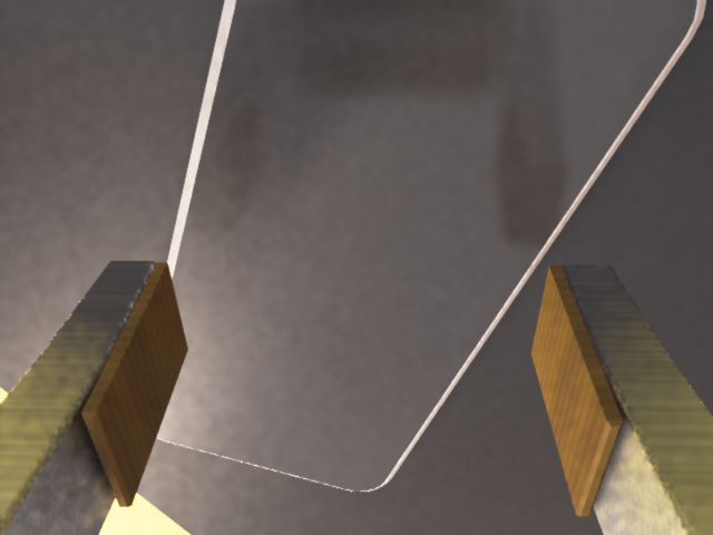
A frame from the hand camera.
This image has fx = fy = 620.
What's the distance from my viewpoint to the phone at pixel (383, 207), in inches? 4.7 in
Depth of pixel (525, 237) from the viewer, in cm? 12.3 cm
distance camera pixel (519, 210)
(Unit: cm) 11.9 cm
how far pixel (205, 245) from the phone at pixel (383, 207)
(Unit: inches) 1.5 in
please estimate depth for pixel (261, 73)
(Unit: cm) 10.6 cm
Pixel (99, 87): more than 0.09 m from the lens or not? yep
